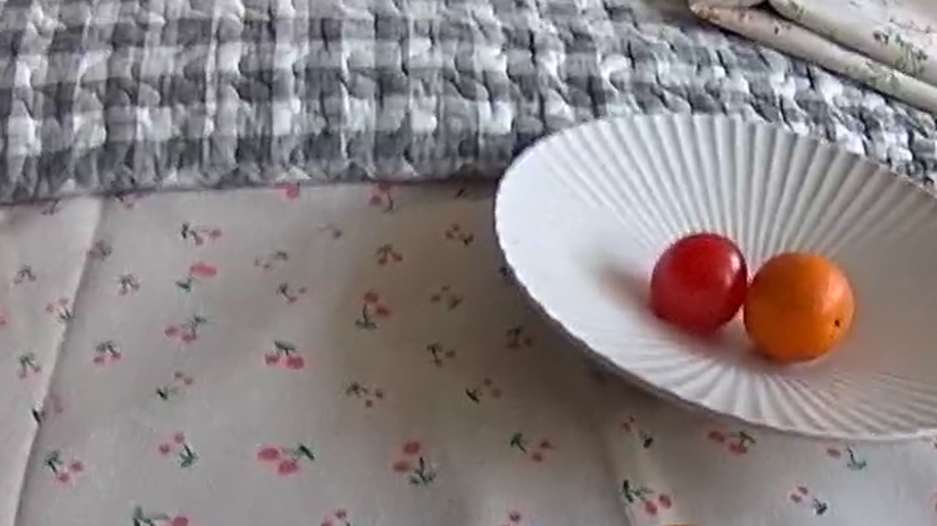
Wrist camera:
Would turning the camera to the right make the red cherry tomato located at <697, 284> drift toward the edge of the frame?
no
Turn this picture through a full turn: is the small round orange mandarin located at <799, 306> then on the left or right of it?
right
